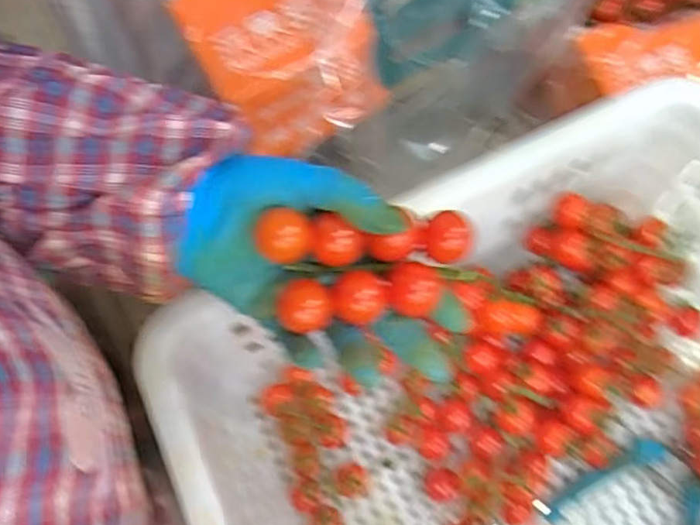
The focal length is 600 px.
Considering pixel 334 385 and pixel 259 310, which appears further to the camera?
pixel 334 385

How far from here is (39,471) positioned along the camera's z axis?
0.192 meters

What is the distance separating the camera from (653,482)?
17.29 inches

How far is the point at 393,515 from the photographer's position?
0.447 metres

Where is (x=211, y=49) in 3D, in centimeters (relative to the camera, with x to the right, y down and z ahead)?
(-8.1, -12.5, 35.5)

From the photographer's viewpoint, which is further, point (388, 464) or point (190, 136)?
point (388, 464)

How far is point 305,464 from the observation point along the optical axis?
1.448 ft

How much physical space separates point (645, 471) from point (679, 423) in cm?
4.8

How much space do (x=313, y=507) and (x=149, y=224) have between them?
257 millimetres

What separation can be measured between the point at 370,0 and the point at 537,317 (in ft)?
0.817

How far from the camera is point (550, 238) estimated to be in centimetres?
45.1

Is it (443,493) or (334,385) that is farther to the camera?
(334,385)

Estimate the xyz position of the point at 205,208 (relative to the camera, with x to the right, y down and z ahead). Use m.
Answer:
(-0.067, -0.025, 0.279)

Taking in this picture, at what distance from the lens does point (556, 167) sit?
0.406m

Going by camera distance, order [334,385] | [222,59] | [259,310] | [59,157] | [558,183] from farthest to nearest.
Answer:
1. [334,385]
2. [558,183]
3. [222,59]
4. [259,310]
5. [59,157]

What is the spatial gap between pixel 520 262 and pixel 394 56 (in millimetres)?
211

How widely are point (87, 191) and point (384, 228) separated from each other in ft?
0.432

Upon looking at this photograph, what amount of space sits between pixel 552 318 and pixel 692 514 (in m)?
0.172

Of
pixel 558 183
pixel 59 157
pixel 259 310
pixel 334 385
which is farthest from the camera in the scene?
pixel 334 385

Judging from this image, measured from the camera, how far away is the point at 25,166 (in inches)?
10.61

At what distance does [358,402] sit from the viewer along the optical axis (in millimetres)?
475

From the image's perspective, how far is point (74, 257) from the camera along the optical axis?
297 mm

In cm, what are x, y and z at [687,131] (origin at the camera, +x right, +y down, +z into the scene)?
(22.4, -8.7, 39.1)
